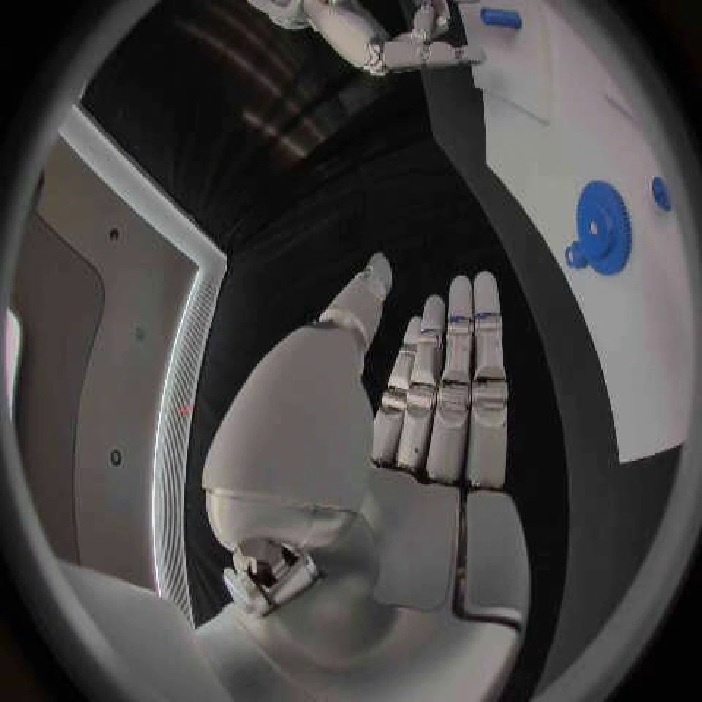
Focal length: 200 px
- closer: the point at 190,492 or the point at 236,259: The point at 190,492.
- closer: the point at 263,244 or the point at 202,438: The point at 202,438.
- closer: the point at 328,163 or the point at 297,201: The point at 328,163.
